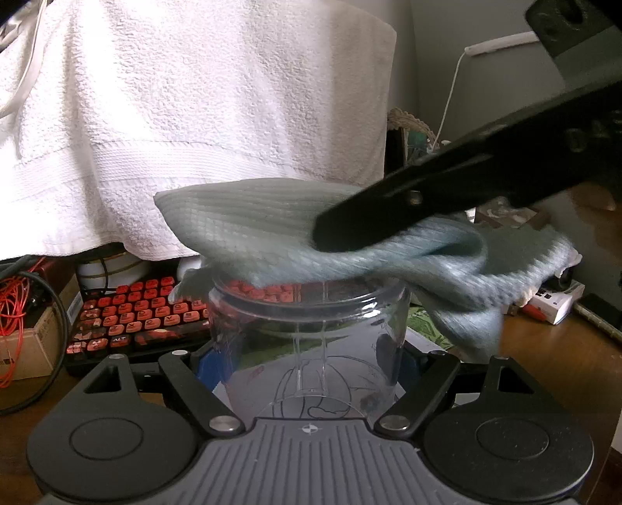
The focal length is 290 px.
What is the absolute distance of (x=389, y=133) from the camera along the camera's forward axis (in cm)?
51.0

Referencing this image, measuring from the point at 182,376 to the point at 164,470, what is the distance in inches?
1.59

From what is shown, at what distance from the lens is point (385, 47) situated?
380 millimetres

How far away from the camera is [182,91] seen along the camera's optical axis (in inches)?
9.83

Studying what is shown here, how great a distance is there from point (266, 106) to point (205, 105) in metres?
0.084

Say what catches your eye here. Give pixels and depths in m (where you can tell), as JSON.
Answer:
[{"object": "large terry towel", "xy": [194, 116], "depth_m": 0.269}, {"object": "clear plastic jar", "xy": [308, 330]}, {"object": "cloth", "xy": [271, 229]}, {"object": "tabletop", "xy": [544, 368], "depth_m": 0.185}]

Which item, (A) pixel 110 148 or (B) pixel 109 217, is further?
(B) pixel 109 217

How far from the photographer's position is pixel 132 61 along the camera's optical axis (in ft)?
0.657

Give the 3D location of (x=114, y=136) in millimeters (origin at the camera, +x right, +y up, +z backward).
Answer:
(-194, 133, -216)

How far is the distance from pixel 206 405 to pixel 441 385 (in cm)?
6.6

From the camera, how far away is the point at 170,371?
82 millimetres

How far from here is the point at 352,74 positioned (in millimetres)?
356

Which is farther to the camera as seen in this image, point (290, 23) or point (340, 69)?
point (340, 69)

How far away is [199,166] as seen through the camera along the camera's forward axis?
291 millimetres

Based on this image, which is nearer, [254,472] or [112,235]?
[254,472]

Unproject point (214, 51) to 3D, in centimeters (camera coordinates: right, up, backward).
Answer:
(-11.3, 25.7, -25.5)

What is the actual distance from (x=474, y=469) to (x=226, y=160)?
13.71 inches

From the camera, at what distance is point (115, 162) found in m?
0.227
